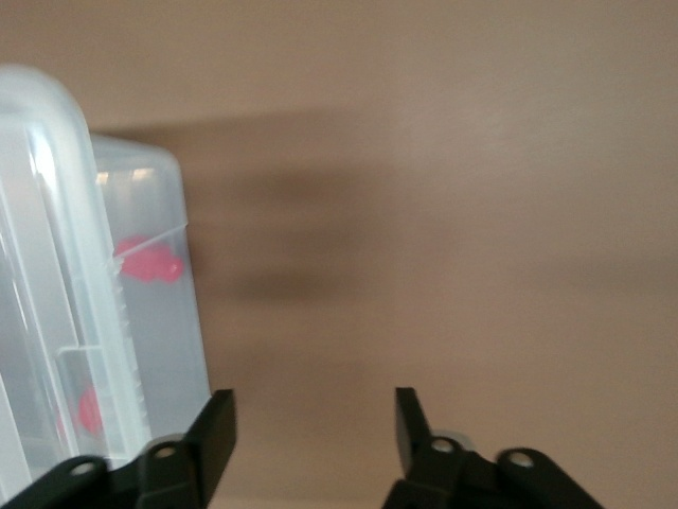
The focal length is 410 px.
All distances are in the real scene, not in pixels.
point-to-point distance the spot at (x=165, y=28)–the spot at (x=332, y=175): 7.6 in.
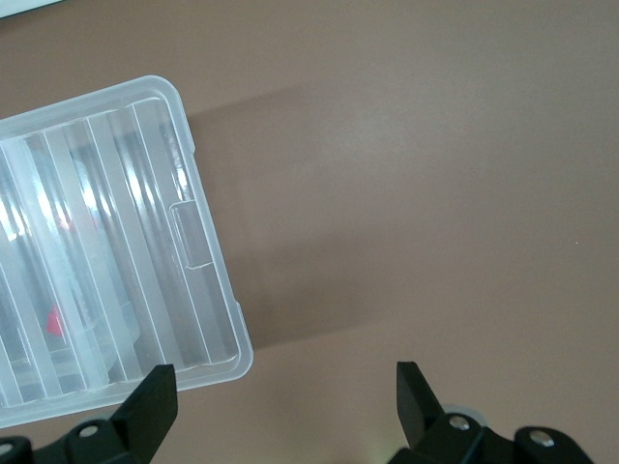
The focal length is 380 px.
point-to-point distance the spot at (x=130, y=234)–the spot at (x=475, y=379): 25.1 in.
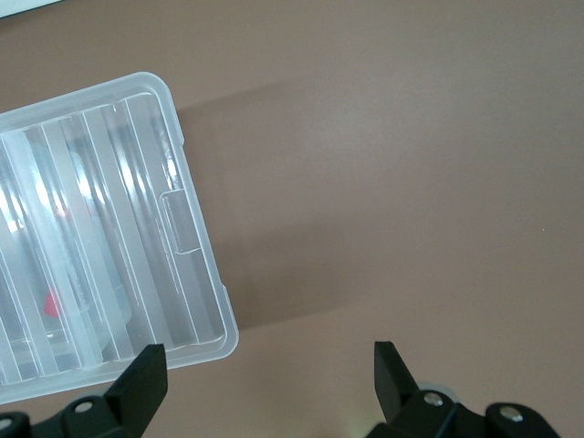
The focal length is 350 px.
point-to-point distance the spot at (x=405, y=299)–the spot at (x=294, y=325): 8.3 in.
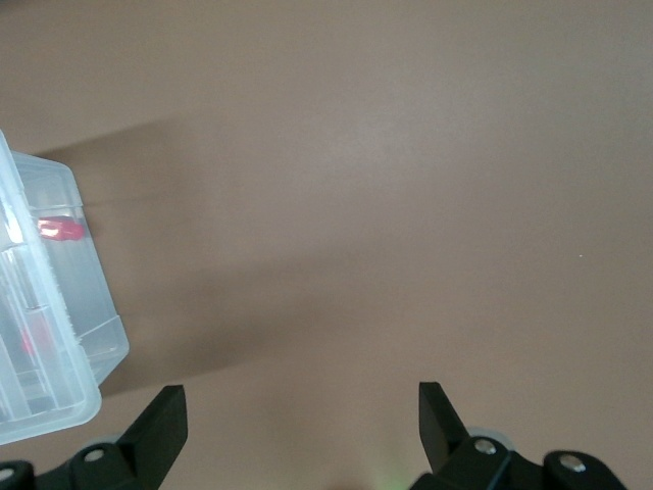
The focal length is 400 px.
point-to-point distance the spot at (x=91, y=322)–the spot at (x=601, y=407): 33.8 in.
